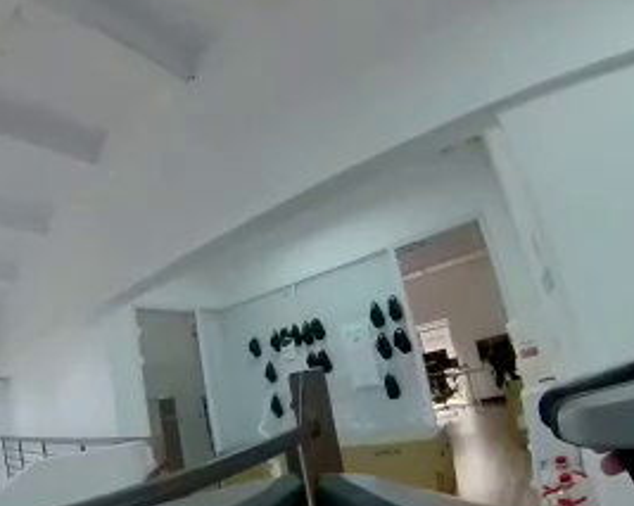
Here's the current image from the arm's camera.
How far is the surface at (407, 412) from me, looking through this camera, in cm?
319.7 centimetres
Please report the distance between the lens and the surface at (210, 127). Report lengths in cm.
230.0 centimetres
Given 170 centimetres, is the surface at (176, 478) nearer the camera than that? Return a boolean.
true
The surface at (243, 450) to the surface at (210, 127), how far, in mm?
1977 millimetres
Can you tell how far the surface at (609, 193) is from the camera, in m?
1.143 metres
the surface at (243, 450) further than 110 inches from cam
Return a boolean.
false
